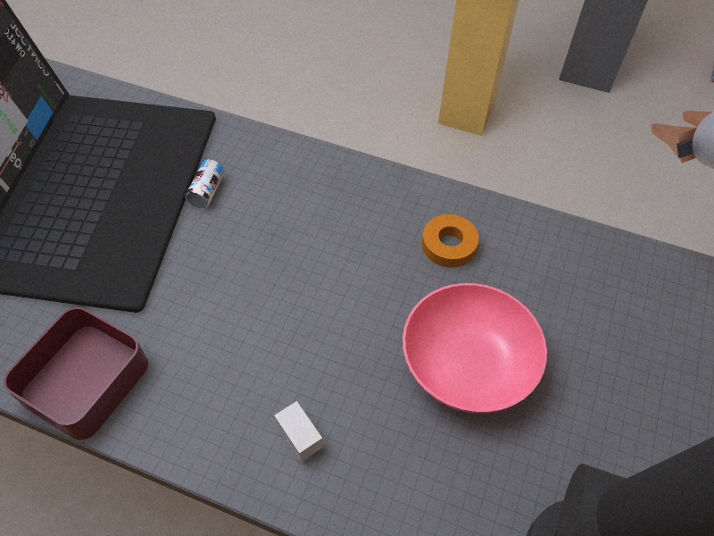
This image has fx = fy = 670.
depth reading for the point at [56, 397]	74.7 cm
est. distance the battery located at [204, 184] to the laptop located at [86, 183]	16.9 cm
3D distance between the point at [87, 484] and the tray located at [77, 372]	94.1 cm
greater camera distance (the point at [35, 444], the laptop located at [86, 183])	the point at [35, 444]
